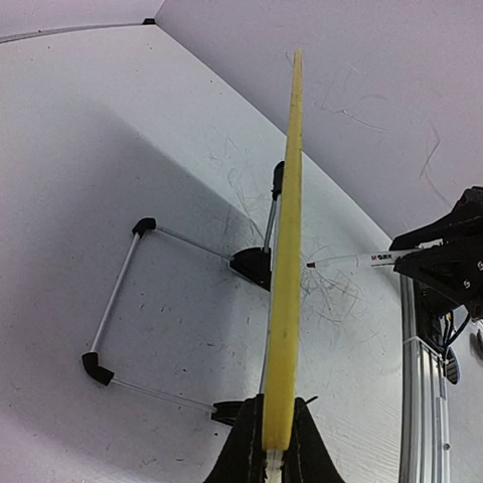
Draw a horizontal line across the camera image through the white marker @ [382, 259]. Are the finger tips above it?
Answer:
No.
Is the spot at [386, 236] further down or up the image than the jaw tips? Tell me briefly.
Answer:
In the image, the spot at [386, 236] appears further up.
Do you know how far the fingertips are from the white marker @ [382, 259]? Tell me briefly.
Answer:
The white marker @ [382, 259] lies roughly 14.9 cm from the fingertips.
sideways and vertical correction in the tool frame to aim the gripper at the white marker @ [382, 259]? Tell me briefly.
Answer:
Go 6.9 cm to the right and 2.2 cm down.
